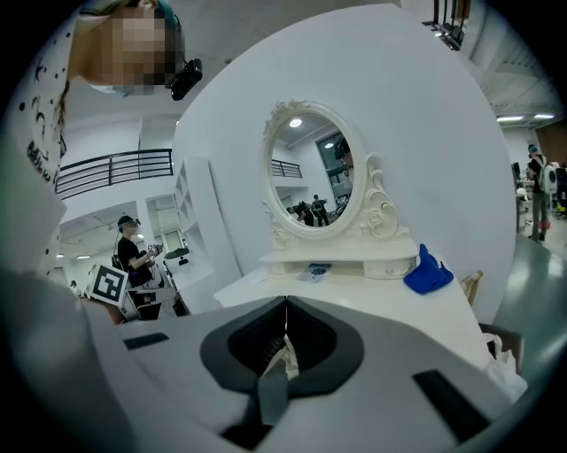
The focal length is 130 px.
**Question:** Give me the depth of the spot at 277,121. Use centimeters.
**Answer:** roughly 57.8 cm

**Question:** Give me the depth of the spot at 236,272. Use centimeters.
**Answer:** roughly 130.8 cm

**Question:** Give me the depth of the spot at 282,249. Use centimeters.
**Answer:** roughly 79.4 cm

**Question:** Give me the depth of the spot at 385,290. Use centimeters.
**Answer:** roughly 32.7 cm

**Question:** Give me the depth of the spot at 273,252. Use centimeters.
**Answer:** roughly 81.7 cm

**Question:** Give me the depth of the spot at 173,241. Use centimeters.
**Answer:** roughly 372.4 cm

